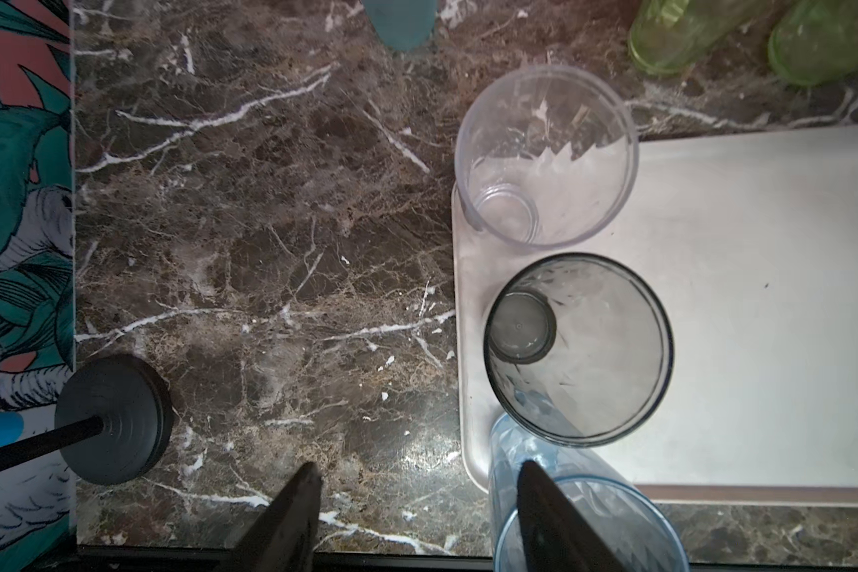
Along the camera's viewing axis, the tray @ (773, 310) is 27 cm out.
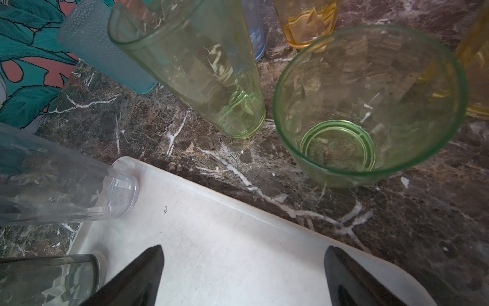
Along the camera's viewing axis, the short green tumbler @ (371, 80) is 12 cm out.
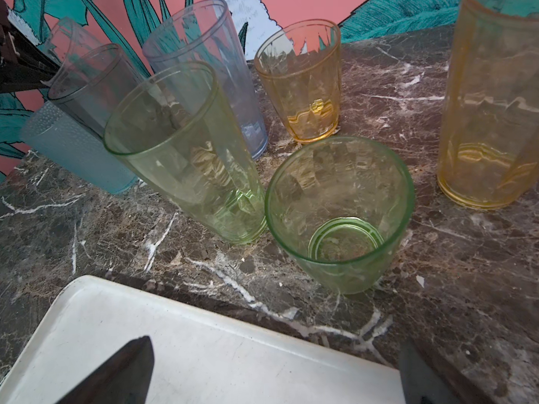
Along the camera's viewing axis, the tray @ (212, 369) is 21 cm out.
